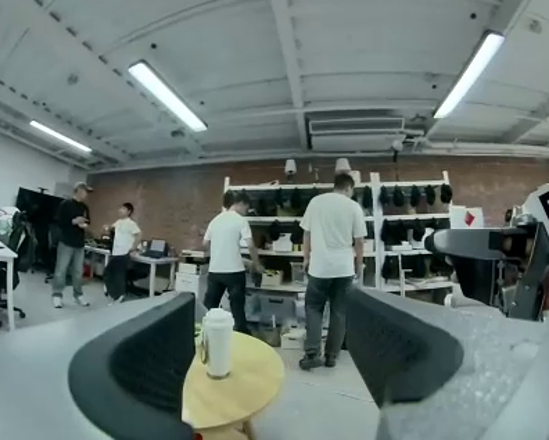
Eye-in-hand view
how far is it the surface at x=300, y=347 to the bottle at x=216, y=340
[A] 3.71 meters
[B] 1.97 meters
[B]
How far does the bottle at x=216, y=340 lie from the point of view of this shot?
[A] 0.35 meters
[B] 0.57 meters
[B]
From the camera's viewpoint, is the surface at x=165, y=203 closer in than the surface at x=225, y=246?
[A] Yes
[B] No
[B]
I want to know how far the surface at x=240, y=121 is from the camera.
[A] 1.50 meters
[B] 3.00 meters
[B]
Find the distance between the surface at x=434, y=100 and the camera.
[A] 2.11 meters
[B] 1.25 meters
[A]
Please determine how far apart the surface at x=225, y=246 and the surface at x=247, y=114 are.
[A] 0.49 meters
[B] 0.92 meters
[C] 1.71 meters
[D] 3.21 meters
[C]
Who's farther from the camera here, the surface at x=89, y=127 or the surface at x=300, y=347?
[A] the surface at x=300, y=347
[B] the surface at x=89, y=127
[B]
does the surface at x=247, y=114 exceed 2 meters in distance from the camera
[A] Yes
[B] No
[A]
